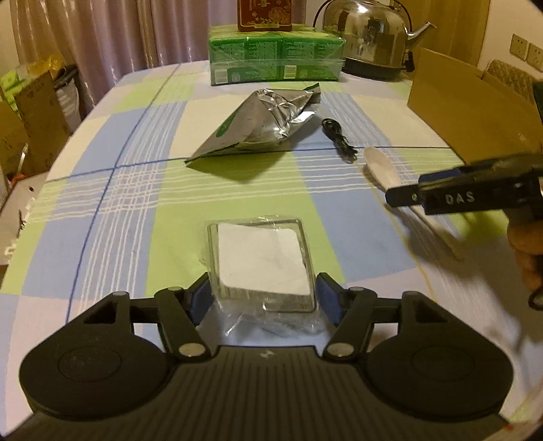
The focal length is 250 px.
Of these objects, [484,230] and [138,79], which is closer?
[484,230]

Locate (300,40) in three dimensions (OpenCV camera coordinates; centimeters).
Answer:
(6.0, -32.2, 37.8)

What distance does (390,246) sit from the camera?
19.5 cm

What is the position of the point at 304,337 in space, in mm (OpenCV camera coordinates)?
(23, 75, 144)

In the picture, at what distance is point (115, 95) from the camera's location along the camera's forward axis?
1.390 ft

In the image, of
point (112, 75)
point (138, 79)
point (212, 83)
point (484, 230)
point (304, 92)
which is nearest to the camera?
point (484, 230)

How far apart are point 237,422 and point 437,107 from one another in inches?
18.11

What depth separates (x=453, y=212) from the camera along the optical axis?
0.460 ft

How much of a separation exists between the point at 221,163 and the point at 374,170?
0.537 feet

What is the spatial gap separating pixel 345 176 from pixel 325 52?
30.9cm

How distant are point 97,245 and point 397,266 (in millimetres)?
257

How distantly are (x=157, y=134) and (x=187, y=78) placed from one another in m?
0.231

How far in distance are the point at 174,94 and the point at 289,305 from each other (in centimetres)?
42.6

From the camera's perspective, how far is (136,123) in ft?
1.088

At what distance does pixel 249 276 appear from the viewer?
13.0 cm

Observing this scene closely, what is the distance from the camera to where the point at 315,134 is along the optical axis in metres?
0.307

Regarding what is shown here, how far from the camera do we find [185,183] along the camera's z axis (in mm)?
243

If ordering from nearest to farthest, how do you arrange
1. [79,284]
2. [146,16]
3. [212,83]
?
[79,284] < [212,83] < [146,16]

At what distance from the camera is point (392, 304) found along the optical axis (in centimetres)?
8.7

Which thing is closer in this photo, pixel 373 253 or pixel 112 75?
pixel 373 253

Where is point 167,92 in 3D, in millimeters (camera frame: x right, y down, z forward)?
(-188, -235, 411)

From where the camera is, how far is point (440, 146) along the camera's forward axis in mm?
315

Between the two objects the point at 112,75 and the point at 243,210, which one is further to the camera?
the point at 112,75
